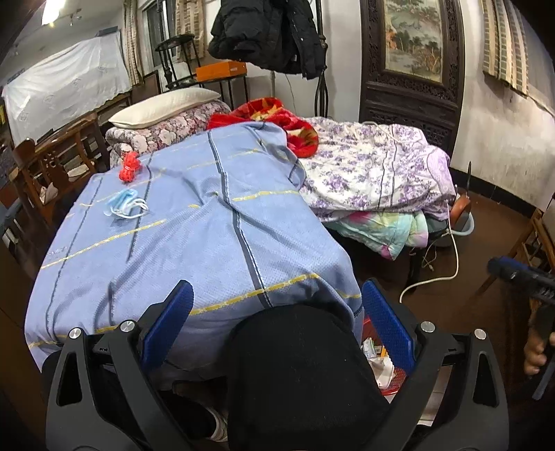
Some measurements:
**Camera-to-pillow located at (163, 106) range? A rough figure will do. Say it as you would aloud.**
thirty-eight inches

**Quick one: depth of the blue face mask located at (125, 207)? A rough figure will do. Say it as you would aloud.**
eleven inches

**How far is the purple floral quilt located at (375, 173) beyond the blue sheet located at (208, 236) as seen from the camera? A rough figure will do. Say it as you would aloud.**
twelve inches

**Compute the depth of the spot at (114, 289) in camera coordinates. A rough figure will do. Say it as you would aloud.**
seven inches

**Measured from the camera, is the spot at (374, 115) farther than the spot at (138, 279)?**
yep

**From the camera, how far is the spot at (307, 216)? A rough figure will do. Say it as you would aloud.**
ten inches

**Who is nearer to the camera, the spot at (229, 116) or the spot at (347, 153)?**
the spot at (347, 153)

